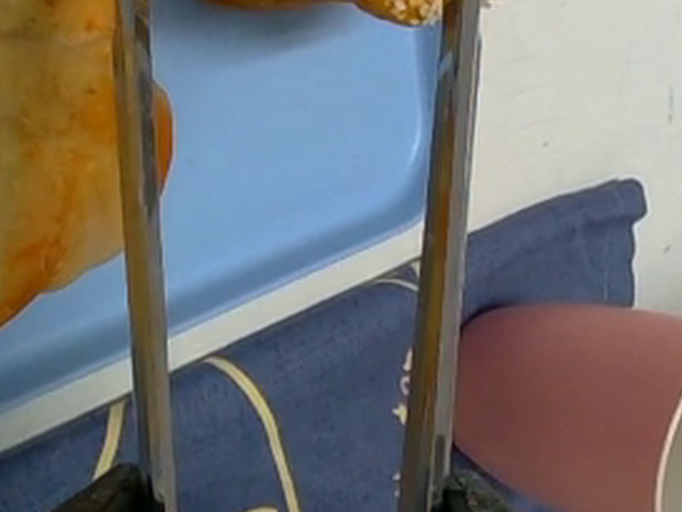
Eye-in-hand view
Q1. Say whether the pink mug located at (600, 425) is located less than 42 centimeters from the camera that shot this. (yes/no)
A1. yes

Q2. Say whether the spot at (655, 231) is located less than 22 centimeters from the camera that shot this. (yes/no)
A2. no

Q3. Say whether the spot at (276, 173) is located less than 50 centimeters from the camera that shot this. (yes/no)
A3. yes

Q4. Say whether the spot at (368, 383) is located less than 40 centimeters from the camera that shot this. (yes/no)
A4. yes

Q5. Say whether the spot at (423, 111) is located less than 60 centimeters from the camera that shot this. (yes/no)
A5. yes

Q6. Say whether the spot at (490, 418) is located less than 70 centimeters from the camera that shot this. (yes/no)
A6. yes

